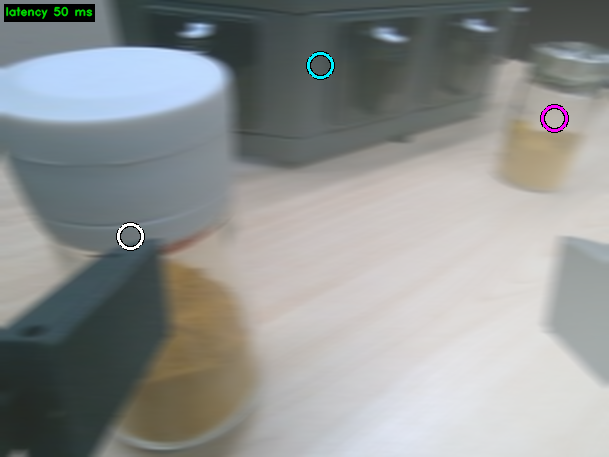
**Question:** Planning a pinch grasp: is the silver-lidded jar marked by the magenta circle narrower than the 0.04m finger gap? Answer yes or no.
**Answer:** no

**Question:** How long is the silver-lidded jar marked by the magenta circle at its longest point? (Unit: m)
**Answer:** approximately 0.114m

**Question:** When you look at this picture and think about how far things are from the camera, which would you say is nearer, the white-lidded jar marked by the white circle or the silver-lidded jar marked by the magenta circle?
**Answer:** the white-lidded jar

